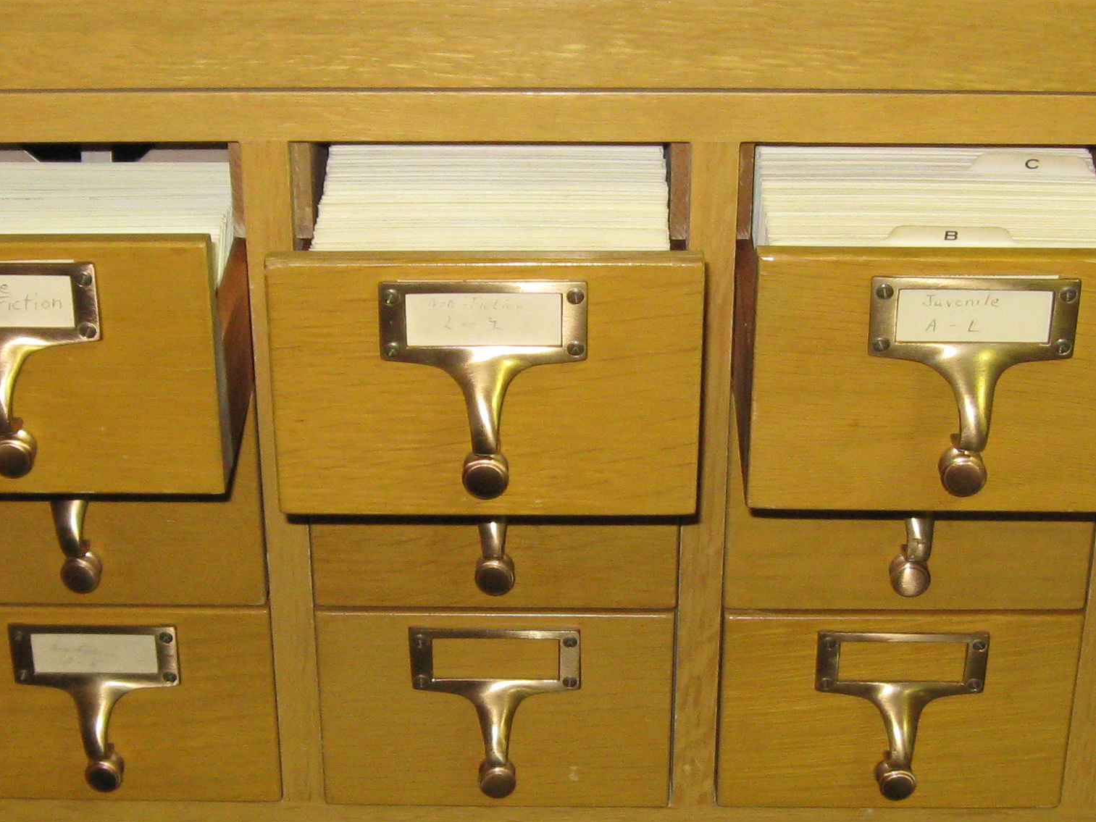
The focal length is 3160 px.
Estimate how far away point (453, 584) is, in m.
1.217
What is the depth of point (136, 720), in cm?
124.6
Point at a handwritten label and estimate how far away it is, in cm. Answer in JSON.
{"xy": [976, 316], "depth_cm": 107.3}
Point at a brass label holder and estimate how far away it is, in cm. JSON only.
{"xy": [486, 352], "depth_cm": 107.6}
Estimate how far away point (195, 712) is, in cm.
124.5
